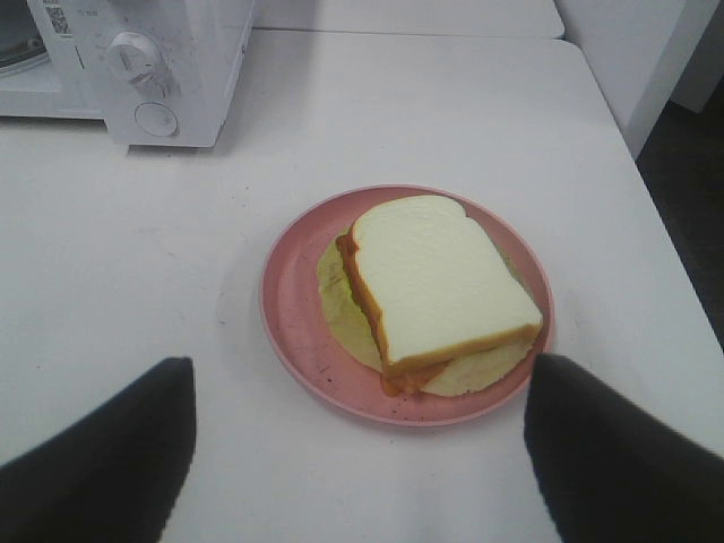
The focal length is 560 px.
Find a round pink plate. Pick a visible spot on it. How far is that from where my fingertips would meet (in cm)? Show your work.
Where the fingertips would meet: pixel (362, 396), depth ≈ 12.0 cm
Round pink plate: pixel (306, 345), depth ≈ 39.7 cm
Forward = object depth − fingertip depth = 39.7 − 12.0 = 27.7 cm
Right of the fingertips ≈ -3.9 cm
Down from the fingertips ≈ 3.6 cm
Distance = √(forward² + right² + down²) = √(27.7² + (-3.9)² + 3.6²) = 28.2 cm
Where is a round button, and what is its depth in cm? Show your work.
Pixel: (156, 119)
Edge pixels: (136, 119), (177, 119)
Span in pixels = 177 − 136 = 41 px
True span ≈ 3.5 cm
Depth = focal length × true span ÷ span in pixels = 560 × 3.5 ÷ 41 = 47.8 cm
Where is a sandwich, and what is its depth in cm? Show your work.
Pixel: (425, 304)
Edge pixels: (362, 215), (481, 387)
Span in pixels = √((481 − 362)² + (387 − 215)²) = 209 px
True span ≈ 14.6 cm
Depth = focal length × true span ÷ span in pixels = 560 × 14.6 ÷ 209 = 39.1 cm
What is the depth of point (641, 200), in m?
0.516
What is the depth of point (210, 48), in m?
0.483
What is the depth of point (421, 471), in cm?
35.0
